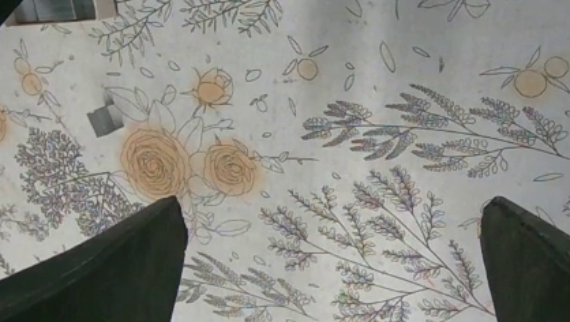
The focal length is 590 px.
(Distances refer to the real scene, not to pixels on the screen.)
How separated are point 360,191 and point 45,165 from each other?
0.575 ft

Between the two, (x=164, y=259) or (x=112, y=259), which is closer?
(x=112, y=259)

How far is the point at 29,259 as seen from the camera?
361 mm

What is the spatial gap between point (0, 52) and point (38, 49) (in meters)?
0.025

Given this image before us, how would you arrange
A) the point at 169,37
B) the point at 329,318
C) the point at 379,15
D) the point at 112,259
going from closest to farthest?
the point at 112,259 → the point at 379,15 → the point at 169,37 → the point at 329,318

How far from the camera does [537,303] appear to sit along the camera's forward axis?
10.4cm

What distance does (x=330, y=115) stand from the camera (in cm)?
25.1

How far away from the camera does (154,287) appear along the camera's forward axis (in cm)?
12.8

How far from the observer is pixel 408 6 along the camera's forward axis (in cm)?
22.1

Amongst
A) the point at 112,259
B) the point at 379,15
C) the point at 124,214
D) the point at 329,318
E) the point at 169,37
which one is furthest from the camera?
the point at 124,214

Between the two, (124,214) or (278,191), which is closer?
(278,191)

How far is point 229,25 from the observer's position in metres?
0.254

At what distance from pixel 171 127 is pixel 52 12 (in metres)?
0.073

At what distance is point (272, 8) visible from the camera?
9.60 inches

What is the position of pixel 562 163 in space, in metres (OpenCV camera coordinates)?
(0.108, 0.001, 0.220)

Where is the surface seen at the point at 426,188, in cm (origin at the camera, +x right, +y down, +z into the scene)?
(6.0, 1.2, 24.7)

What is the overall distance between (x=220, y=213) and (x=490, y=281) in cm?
17.6

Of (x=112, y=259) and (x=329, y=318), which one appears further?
(x=329, y=318)

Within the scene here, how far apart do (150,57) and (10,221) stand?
0.149 meters

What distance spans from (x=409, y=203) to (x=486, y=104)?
2.18 inches

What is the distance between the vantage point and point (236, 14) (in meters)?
0.251

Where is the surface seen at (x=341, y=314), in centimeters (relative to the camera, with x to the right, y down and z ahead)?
(2.8, 7.4, 28.9)

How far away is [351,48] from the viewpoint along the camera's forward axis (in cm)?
23.7
